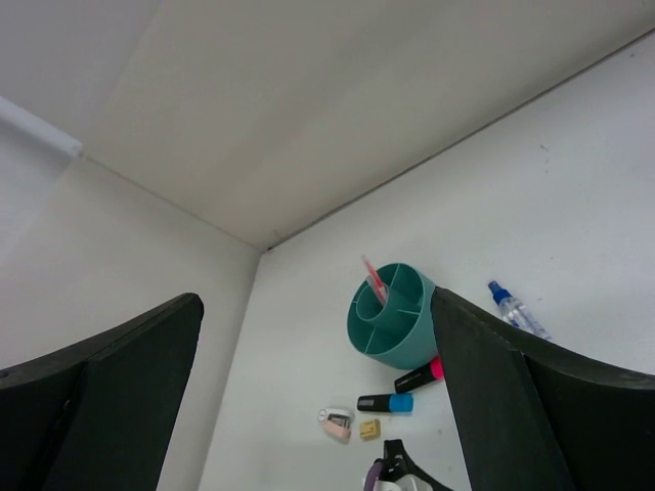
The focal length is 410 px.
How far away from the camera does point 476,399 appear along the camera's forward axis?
0.104 metres

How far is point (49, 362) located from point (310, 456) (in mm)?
689

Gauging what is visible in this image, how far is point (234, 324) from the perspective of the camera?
1126 mm

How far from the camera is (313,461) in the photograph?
0.676 m

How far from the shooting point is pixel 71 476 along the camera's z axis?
7.6 centimetres

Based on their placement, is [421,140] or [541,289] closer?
[541,289]

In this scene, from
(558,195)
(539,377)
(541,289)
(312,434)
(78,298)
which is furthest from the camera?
(78,298)

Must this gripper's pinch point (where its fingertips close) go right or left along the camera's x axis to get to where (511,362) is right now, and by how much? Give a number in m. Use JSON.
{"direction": "right", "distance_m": 0.043}

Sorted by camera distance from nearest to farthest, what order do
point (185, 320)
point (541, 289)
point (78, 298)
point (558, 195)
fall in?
1. point (185, 320)
2. point (541, 289)
3. point (558, 195)
4. point (78, 298)

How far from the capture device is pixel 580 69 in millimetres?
668

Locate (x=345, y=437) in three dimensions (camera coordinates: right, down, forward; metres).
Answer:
(0.025, 0.300, 0.639)

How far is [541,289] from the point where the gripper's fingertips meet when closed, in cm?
47.7

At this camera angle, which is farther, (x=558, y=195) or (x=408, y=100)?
(x=408, y=100)

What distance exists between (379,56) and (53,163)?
818mm

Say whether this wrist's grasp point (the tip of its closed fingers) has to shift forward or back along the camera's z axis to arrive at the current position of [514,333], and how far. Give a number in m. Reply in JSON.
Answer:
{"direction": "back", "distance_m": 0.051}

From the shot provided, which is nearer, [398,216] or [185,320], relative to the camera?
[185,320]

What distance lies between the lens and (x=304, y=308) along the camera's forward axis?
0.925m

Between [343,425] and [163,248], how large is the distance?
69.3 cm

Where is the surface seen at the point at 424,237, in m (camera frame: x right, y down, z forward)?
(0.174, -0.019, 0.745)

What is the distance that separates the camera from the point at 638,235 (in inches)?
18.67

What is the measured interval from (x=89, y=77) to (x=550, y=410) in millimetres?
1004

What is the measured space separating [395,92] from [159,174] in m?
0.641

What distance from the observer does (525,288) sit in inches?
21.55

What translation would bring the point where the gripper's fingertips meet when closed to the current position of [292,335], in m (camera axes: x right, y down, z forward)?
(-0.079, 0.176, 0.760)

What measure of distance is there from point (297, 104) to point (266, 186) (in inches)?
10.63

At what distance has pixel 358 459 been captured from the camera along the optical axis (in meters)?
0.612

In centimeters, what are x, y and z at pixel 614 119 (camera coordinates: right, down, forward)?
(40.9, -18.5, 57.4)
